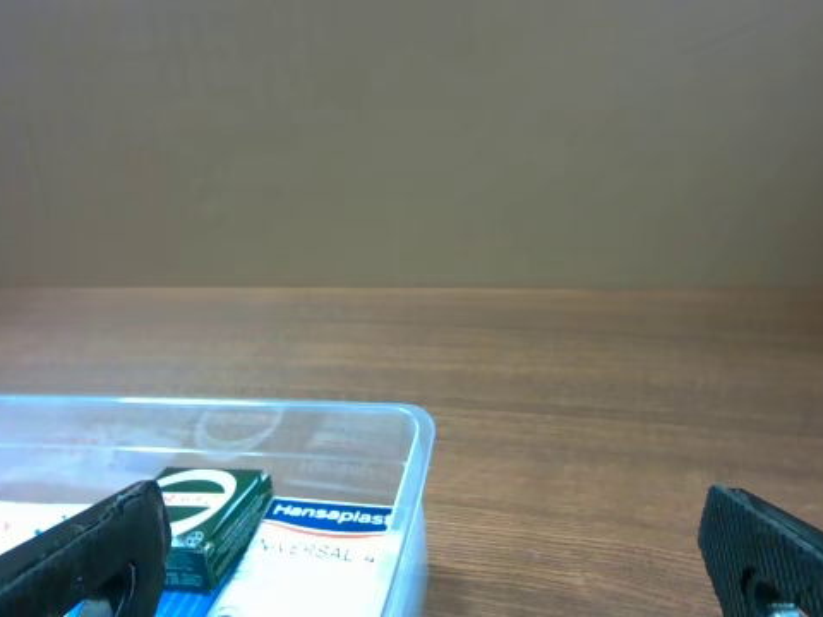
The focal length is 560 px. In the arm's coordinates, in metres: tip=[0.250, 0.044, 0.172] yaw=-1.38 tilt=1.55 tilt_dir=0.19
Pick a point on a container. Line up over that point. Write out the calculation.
Container: pixel (11, 448)
Spot straight below the gripper: below the picture
Offset right in the picture ≈ -0.274 m
Offset up in the picture ≈ 0.189 m
Picture right, in the arm's axes = (cos(yaw), sin(yaw)) = (cos(-1.38), sin(-1.38)) = (0.190, -0.982)
Picture up, in the arm's axes = (-sin(yaw), cos(yaw)) = (0.982, 0.190)
Move = offset right × picture right + offset up × picture up = -0.274 × (0.190, -0.982) + 0.189 × (0.982, 0.190) = (0.134, 0.305) m
New position = tip + move = (0.250, 0.044) + (0.134, 0.305) = (0.384, 0.349) m
Length of the move = √(0.134² + 0.305²) = 0.333 m
Lined up before the move (within 0.02 m)? 0.333 ≥ 0.02, so no
